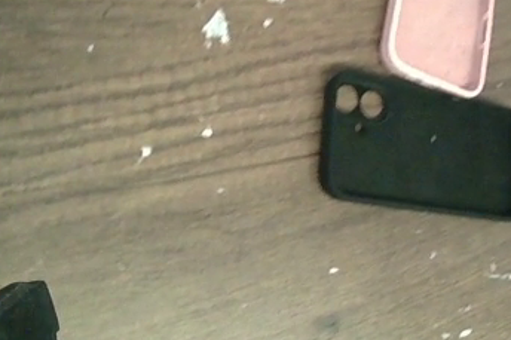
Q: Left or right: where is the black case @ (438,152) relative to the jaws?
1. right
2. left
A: 1
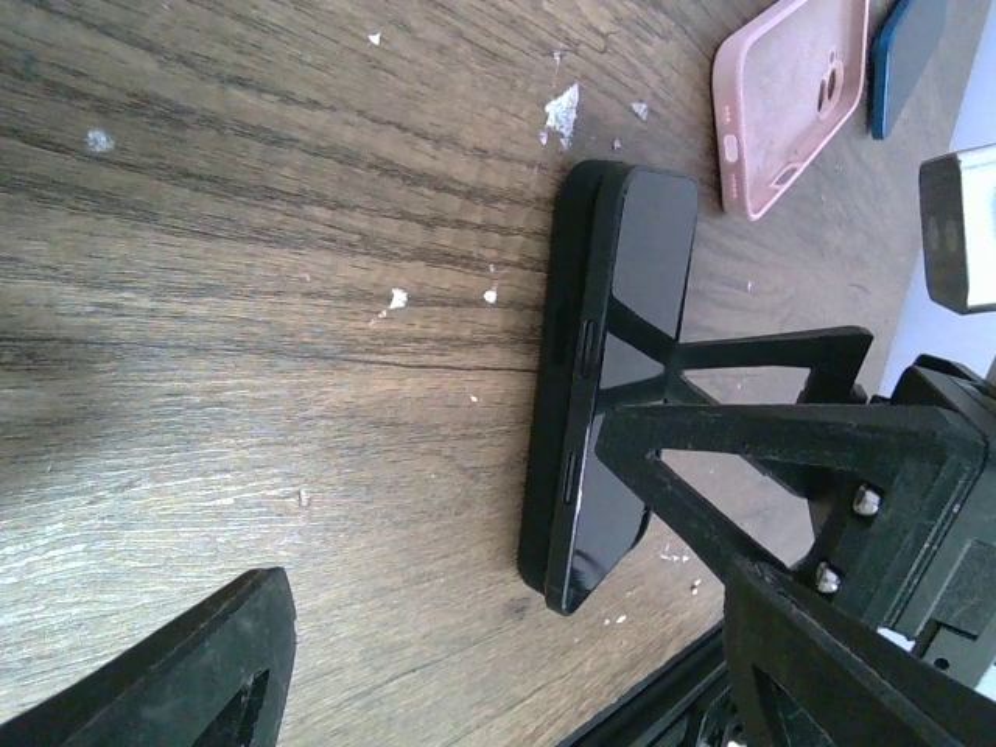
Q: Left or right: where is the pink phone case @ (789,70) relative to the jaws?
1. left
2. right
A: 2
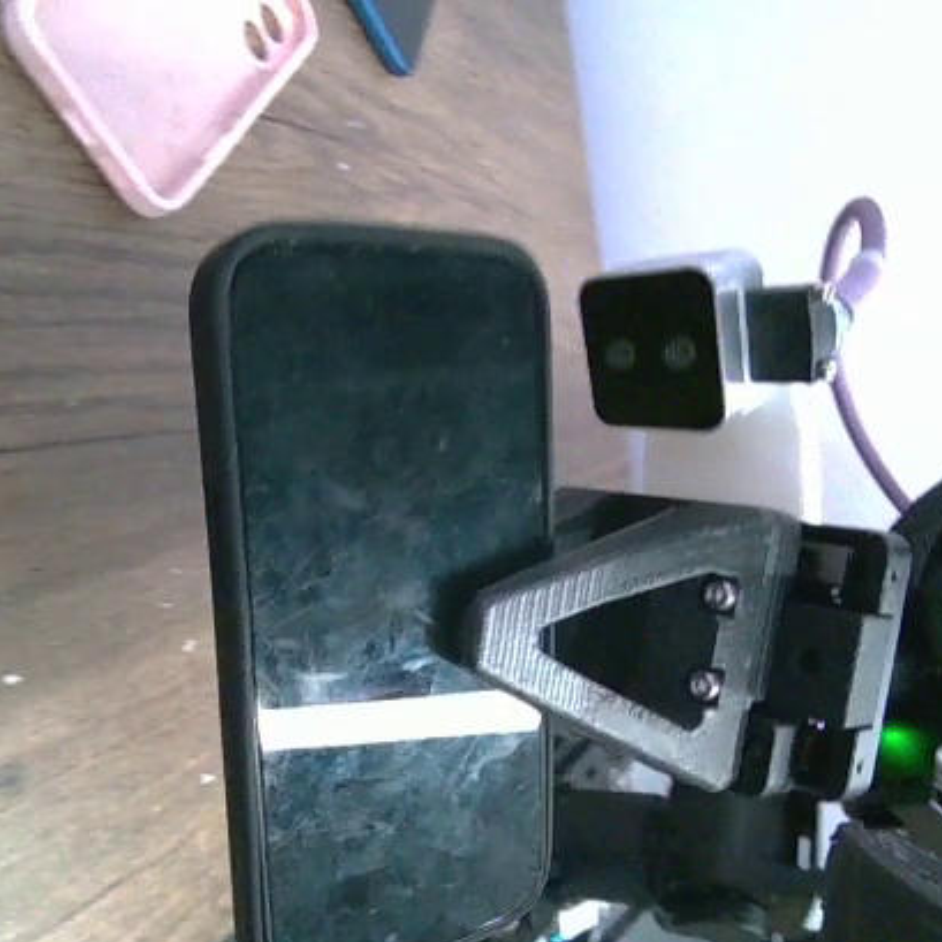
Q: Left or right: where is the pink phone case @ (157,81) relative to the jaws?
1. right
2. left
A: 2
